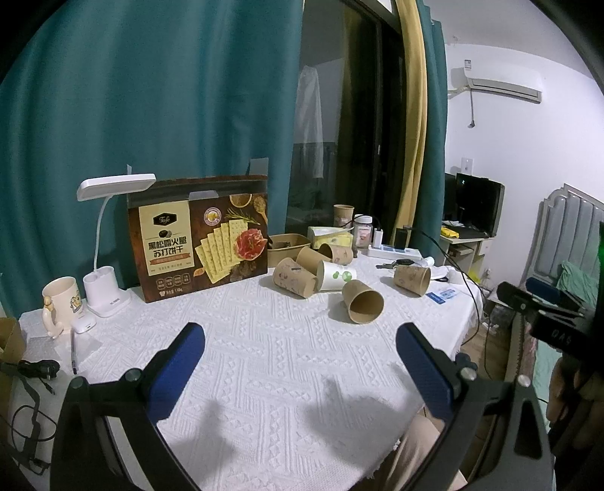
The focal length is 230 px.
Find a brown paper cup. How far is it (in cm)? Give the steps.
Position in the image: (290, 275)
Edges: (276, 266), (312, 293)
Size in the image = √((312 − 276)² + (293 − 266)²) = 45 px
True size ≈ 10.1 cm
Distance = focal length × true size ÷ size in the image = 230 × 10.1 ÷ 45 = 51.6 cm
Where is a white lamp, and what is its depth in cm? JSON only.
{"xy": [105, 299], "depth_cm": 37.8}
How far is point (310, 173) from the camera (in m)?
1.544
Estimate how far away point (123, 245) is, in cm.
47.0
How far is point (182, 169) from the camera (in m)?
0.506
